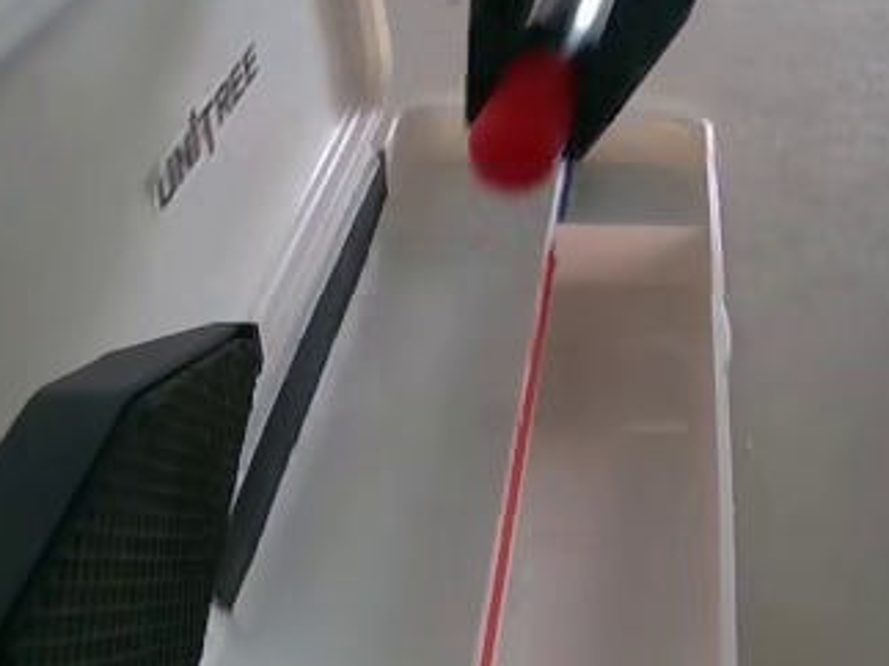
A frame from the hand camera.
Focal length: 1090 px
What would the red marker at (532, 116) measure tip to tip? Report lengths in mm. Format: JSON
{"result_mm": 29}
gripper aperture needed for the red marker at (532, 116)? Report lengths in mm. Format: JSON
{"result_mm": 17}
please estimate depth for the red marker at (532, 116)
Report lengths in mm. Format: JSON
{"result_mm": 206}
